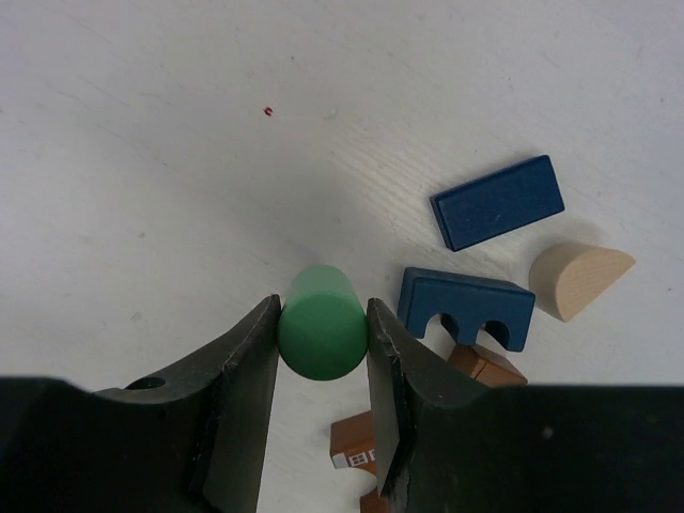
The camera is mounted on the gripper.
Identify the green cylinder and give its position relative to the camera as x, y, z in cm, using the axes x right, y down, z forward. [-0.6, 1.9, 13.1]
